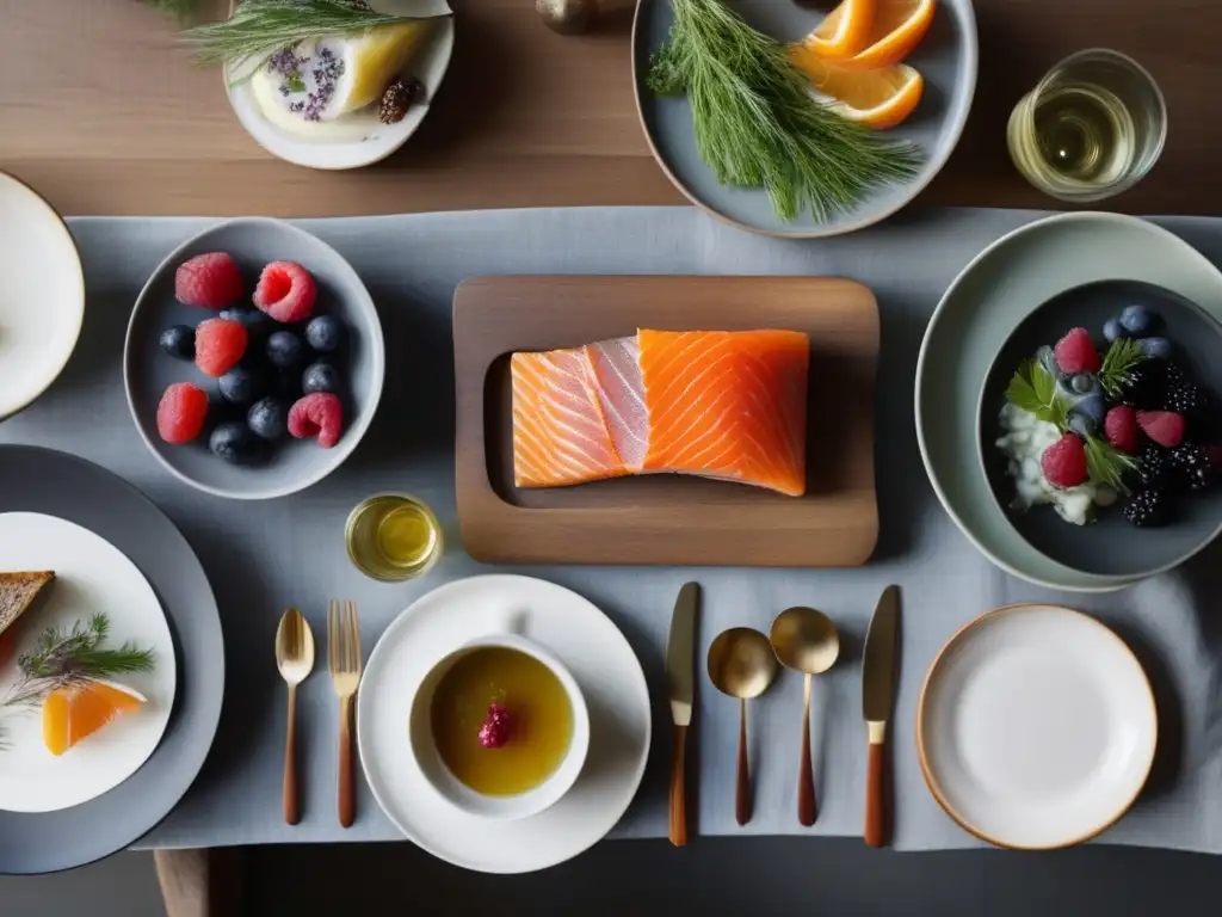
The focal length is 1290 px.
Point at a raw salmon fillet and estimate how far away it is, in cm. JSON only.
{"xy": [665, 408], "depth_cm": 84.5}
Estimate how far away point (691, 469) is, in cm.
84.5
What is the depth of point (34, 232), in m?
0.87
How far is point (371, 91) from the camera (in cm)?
86.5
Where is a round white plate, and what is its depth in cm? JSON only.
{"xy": [587, 666], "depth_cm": 85.8}
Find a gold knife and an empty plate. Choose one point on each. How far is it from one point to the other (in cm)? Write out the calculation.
Gold knife: pixel (878, 708), depth ≈ 86.2 cm
Empty plate: pixel (1036, 727), depth ≈ 85.0 cm
Gap in the image plane ≈ 10.2 cm
Depth gap = 86.2 - 85.0 = 1.2 cm
Total distance = √(gap in the image plane² + depth gap²) = √(10.2² + 1.2²) = 10.3 cm
